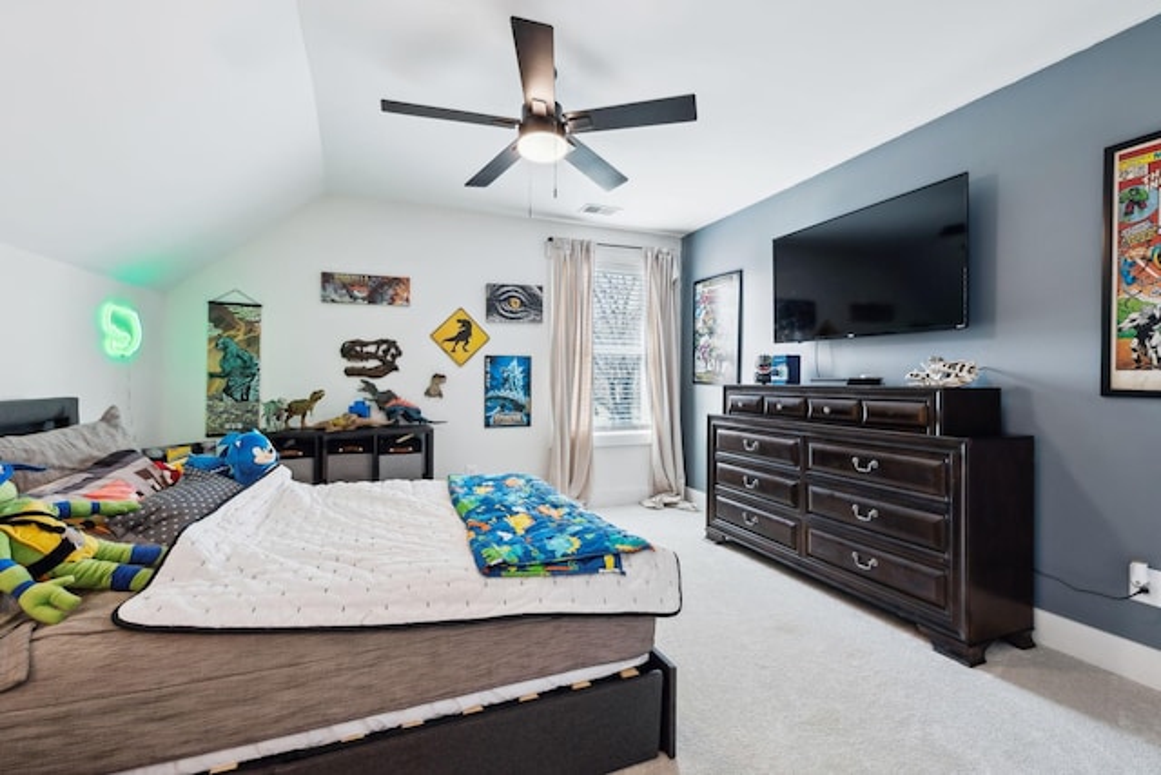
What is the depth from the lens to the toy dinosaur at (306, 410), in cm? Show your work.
Edges: (323, 389), (300, 428)
True size across the view ≈ 33.1 cm
Size in the image = √((323 - 300)² + (428 - 389)²) = 45 px
Focal length ≈ 510 px
Depth = focal length · true size / size in the image = 510 · 33.1 / 45 = 375.1 cm
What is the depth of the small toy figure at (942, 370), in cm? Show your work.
Edges: (905, 374), (979, 373)
True size across the view ≈ 36.7 cm
Size in the image = √((979 - 905)² + (374 - 373)²) = 74 px
Depth = focal length · true size / size in the image = 510 · 36.7 / 74 = 252.9 cm
